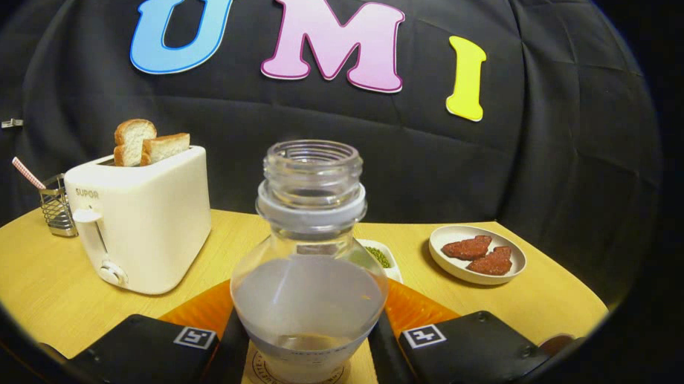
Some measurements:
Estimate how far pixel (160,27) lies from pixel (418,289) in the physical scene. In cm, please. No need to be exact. ~81cm
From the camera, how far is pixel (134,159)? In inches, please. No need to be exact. ~9in
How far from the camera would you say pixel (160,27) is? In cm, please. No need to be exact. ~32cm
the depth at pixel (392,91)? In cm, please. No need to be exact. ~54cm
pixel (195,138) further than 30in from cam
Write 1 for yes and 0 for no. 0
